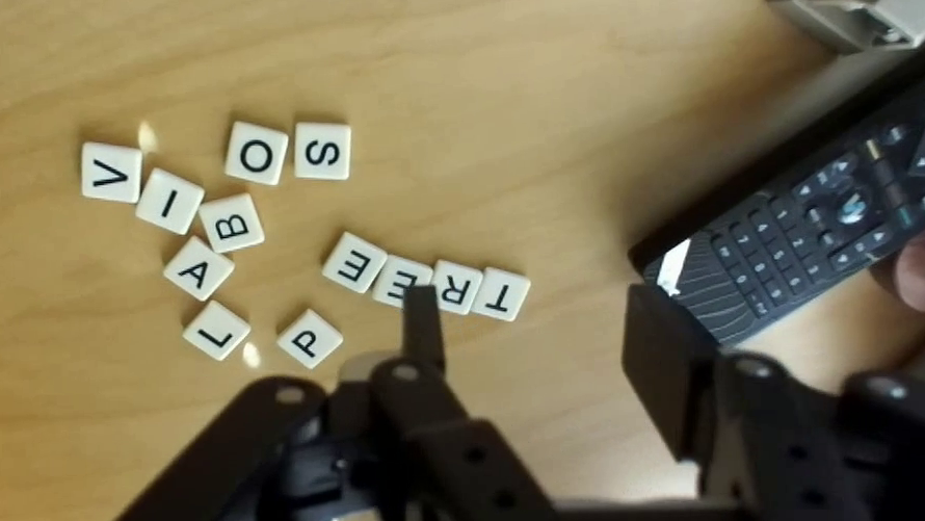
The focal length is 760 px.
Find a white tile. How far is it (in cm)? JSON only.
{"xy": [110, 163], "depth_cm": 25.4}
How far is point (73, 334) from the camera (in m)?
0.285
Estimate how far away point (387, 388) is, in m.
0.122
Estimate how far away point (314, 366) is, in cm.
29.6
